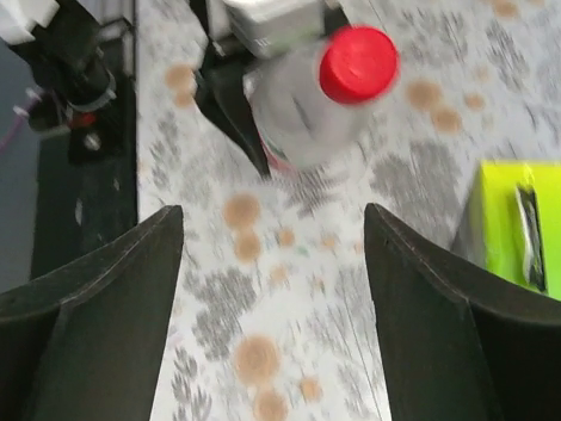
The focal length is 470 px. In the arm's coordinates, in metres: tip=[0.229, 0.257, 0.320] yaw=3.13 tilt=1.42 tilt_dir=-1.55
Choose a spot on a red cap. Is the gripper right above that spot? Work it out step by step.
Red cap: pixel (361, 61)
Going straight down, the gripper lands at: (343, 355)
Gap right in the picture ≈ 0.033 m
Gap up in the picture ≈ 0.063 m
Picture right, in the arm's axes = (cos(yaw), sin(yaw)) = (cos(3.13), sin(3.13)) = (-1.000, 0.012)
Picture up, in the arm's axes = (-sin(yaw), cos(yaw)) = (-0.012, -1.000)
Move = gap right · picture right + gap up · picture up = 0.033 · (-1.000, 0.012) + 0.063 · (-0.012, -1.000) = (-0.034, -0.063) m
Goal = tip + move = (0.229, 0.257) + (-0.034, -0.063) = (0.195, 0.194) m
Length of the move = √((-0.034)² + (-0.063)²) = 0.072 m
Lined up (within 0.02 m)? 0.072 ≥ 0.02, so no
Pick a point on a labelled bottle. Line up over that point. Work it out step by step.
Labelled bottle: pixel (328, 97)
Going straight down, the gripper lands at: (343, 355)
Gap right in the picture ≈ 0.019 m (as if seen from straight overhead; perspective puts the point's pixel left of the landing spot)
Gap up in the picture ≈ 0.059 m
Picture right, in the arm's axes = (cos(yaw), sin(yaw)) = (cos(3.13), sin(3.13)) = (-1.000, 0.012)
Picture up, in the arm's axes = (-sin(yaw), cos(yaw)) = (-0.012, -1.000)
Move = gap right · picture right + gap up · picture up = 0.019 · (-1.000, 0.012) + 0.059 · (-0.012, -1.000) = (-0.020, -0.059) m
Goal = tip + move = (0.229, 0.257) + (-0.020, -0.059) = (0.209, 0.198) m
Length of the move = √((-0.020)² + (-0.059)²) = 0.062 m
Already lined up (within 0.02 m)? 0.062 ≥ 0.02, so no
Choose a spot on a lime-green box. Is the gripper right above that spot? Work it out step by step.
Lime-green box: pixel (489, 240)
Going straight down, the gripper lands at: (343, 355)
Gap right in the picture ≈ 0.096 m
Gap up in the picture ≈ 0.031 m
Picture right, in the arm's axes = (cos(yaw), sin(yaw)) = (cos(3.13), sin(3.13)) = (-1.000, 0.012)
Picture up, in the arm's axes = (-sin(yaw), cos(yaw)) = (-0.012, -1.000)
Move = gap right · picture right + gap up · picture up = 0.096 · (-1.000, 0.012) + 0.031 · (-0.012, -1.000) = (-0.096, -0.030) m
Goal = tip + move = (0.229, 0.257) + (-0.096, -0.030) = (0.133, 0.227) m
Length of the move = √((-0.096)² + (-0.030)²) = 0.101 m
Lined up (within 0.02 m)? 0.101 ≥ 0.02, so no
